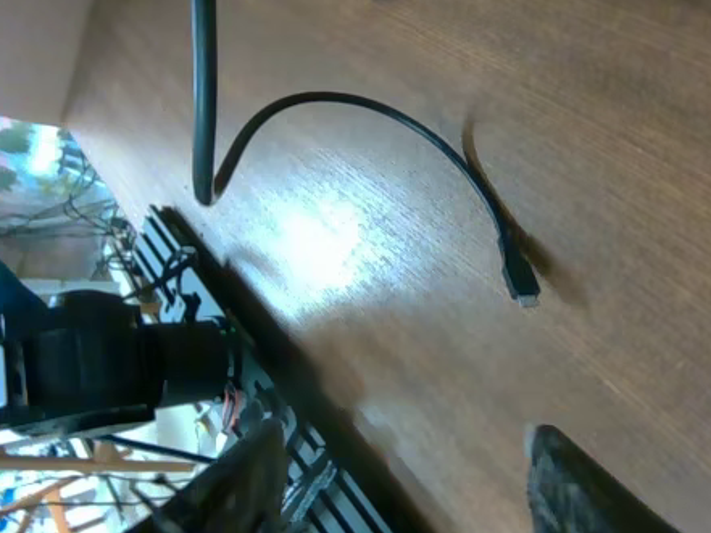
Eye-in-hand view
Depth of point (681, 10) from the viewer? Tell me briefly.
Answer: Estimated at 22.8 cm.
Can you tell how far point (381, 240) is from the camera? Tell me briefly.
Answer: The camera is 35.5 cm from point (381, 240).
Estimate how far from the lens point (342, 210) is. Tell me briefly.
Answer: 38.2 cm.
From where this photo was taken, how far away is point (553, 314)? Tell me briefly.
Answer: That's 26.8 cm.
Estimate, in the real 3D scene, the distance from point (381, 240) to point (370, 498). Tell me briefly.
Answer: approx 16.7 cm
What's the distance from my viewpoint to point (370, 498)? Tell me briefly.
Answer: Approximately 33.7 cm.
